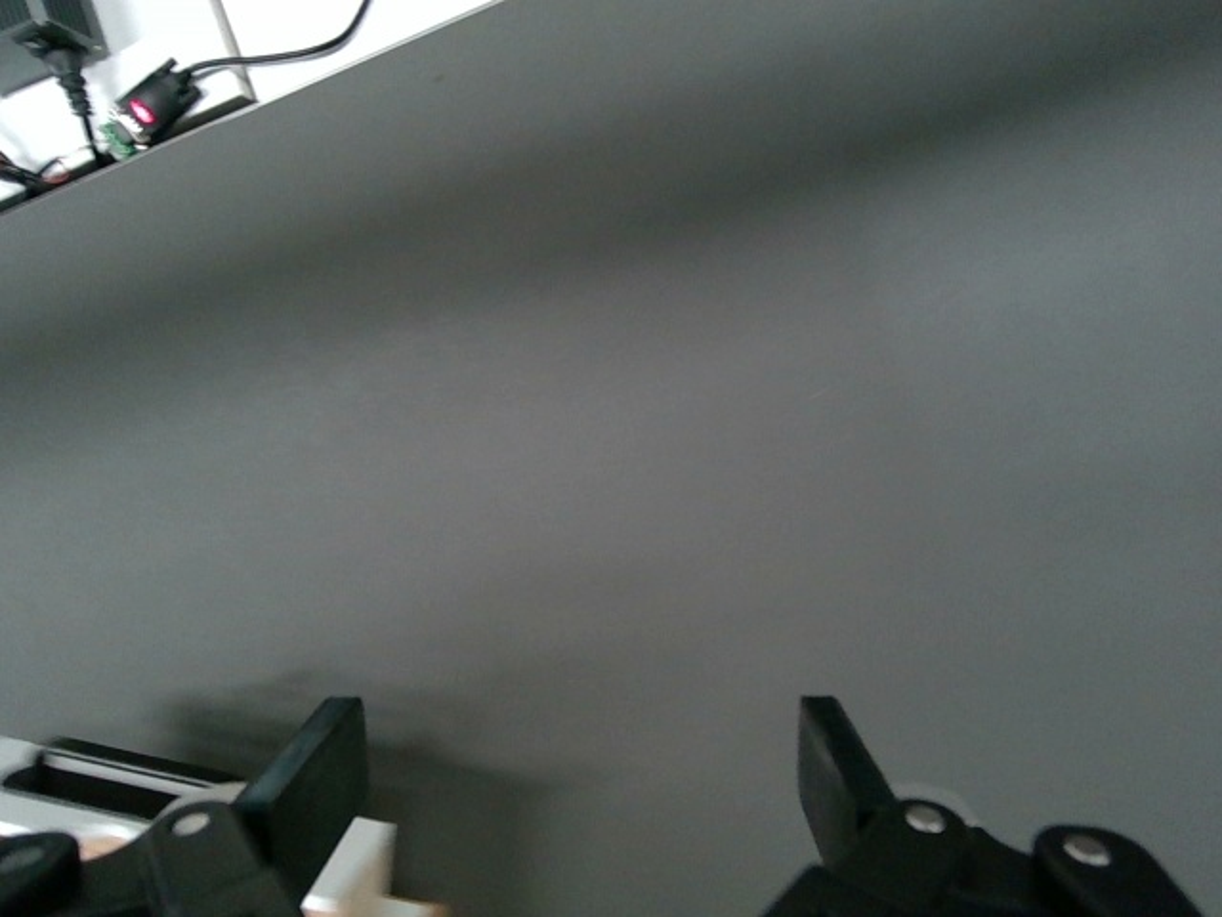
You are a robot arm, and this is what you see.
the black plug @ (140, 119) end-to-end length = 9 cm
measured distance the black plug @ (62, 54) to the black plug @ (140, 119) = 8 cm
